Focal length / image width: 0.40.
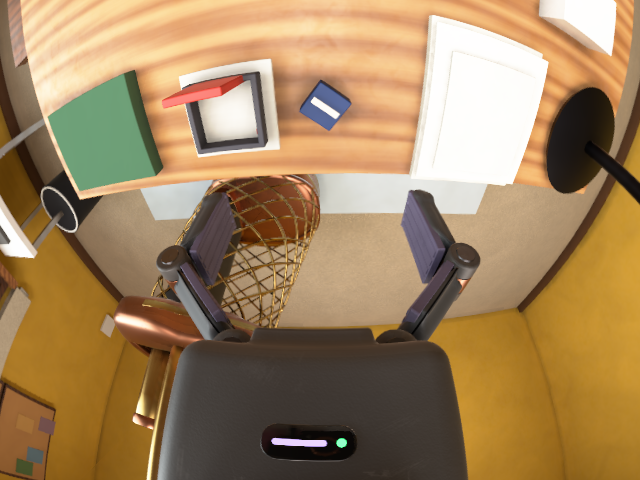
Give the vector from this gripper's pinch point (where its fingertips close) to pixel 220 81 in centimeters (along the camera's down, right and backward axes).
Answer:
(-15.2, -10.6, -8.5)

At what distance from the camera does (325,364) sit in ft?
0.169

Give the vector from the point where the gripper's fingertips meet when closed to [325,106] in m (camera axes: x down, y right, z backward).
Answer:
(-0.166, 0.009, -0.180)

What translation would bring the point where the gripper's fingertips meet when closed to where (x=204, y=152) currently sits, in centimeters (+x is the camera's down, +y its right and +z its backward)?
(-10.3, -15.9, -17.6)

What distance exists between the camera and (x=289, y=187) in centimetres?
109.9

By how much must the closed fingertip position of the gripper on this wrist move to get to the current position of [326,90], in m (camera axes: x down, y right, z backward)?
(-0.185, 0.010, -0.167)

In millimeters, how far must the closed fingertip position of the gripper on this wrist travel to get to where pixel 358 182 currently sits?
1223

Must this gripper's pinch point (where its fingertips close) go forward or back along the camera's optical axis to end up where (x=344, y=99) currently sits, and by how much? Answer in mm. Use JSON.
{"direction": "forward", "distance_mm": 176}

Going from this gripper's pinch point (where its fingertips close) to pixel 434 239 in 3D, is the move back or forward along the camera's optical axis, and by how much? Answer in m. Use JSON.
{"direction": "back", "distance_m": 0.036}

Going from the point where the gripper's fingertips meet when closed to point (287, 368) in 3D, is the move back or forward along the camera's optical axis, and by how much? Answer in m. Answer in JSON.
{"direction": "back", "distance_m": 0.085}

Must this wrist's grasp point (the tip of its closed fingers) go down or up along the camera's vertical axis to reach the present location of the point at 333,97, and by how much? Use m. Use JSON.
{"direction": "up", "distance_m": 0.178}

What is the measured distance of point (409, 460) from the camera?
1.35 inches

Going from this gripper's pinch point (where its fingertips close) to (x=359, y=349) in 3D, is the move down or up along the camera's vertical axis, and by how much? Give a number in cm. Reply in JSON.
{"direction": "down", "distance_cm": 4.4}

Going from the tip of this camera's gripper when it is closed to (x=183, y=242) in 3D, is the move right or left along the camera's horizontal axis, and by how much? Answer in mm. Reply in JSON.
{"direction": "left", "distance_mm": 59}

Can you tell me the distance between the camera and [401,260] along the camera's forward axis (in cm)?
176.5

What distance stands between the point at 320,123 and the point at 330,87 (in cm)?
5.5

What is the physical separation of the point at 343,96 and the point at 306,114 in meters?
0.059

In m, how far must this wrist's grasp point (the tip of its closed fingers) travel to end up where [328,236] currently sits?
1.466

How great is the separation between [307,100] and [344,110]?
5.4 cm

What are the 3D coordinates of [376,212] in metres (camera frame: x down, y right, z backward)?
(-0.161, 0.330, -1.447)
